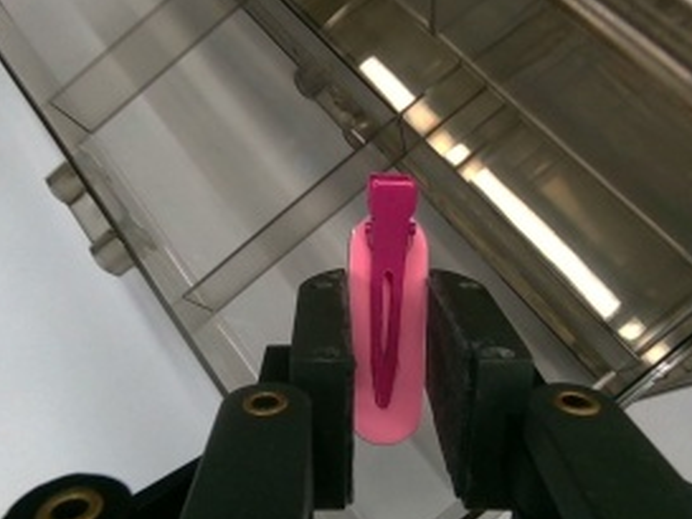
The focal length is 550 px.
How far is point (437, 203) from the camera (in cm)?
17.1
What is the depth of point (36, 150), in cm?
20.5
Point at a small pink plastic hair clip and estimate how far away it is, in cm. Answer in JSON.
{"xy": [386, 244], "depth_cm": 9.8}
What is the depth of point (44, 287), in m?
0.188
